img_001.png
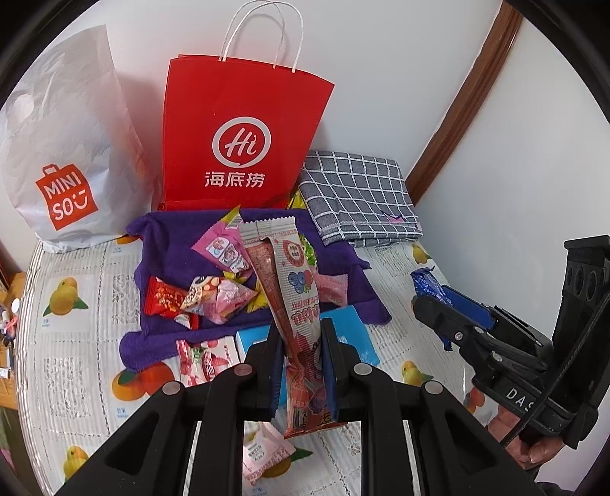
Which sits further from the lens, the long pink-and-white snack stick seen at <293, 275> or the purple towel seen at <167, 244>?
the purple towel

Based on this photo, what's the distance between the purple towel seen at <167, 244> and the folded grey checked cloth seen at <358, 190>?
41.2 cm

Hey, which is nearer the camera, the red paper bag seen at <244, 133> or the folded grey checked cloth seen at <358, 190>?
the red paper bag

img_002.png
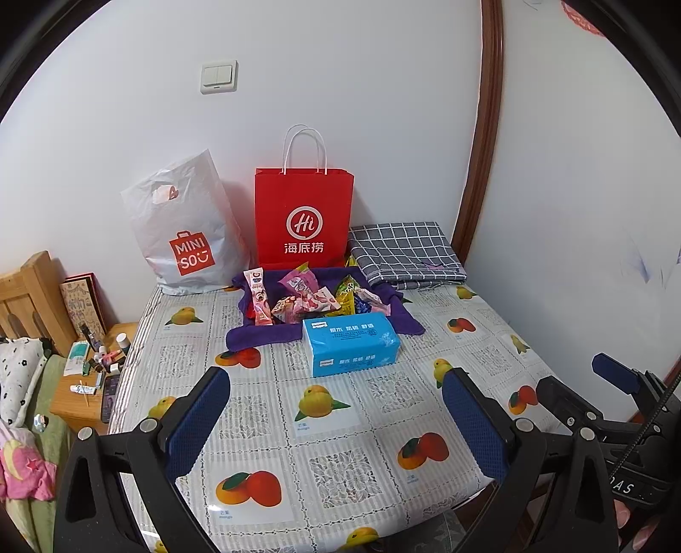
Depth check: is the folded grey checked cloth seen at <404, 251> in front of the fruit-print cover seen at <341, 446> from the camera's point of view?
no

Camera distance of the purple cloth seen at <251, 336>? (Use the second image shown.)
45.7 cm

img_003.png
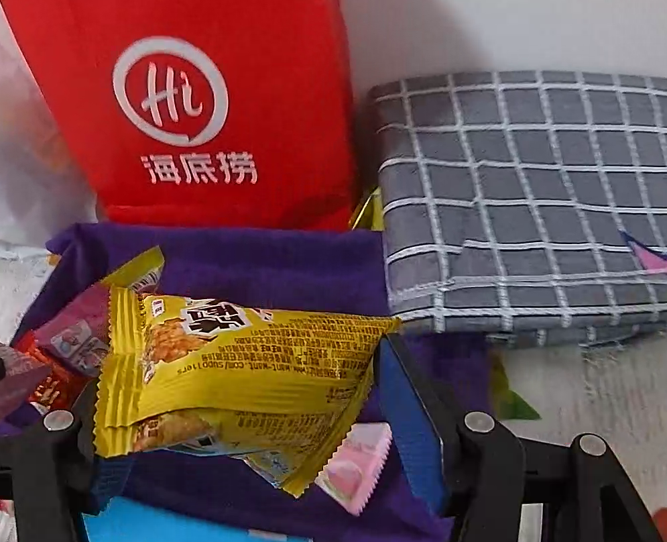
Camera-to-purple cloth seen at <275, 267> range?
32.4 cm

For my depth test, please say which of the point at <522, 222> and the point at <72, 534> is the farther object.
the point at <522, 222>

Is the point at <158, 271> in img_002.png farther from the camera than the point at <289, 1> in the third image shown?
yes

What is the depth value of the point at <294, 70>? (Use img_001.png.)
22.7 cm

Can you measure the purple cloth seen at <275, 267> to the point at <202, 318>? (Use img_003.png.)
21.9 cm

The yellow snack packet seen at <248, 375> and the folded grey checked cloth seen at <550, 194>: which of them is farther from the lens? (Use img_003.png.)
the folded grey checked cloth

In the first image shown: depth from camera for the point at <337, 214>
41.9 cm

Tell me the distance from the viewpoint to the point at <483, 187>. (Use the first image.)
48.7 cm

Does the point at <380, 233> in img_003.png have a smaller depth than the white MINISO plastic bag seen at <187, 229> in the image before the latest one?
yes

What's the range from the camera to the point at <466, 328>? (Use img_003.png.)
23.5 cm

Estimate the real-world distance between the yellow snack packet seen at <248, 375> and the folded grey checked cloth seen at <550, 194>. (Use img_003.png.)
27.8 cm

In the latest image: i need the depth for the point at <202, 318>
10.6 cm

